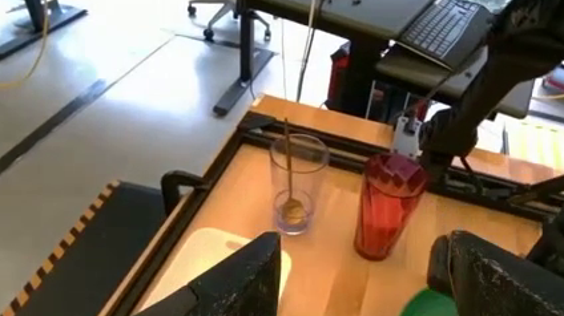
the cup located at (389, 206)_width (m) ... 0.074
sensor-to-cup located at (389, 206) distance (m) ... 0.577
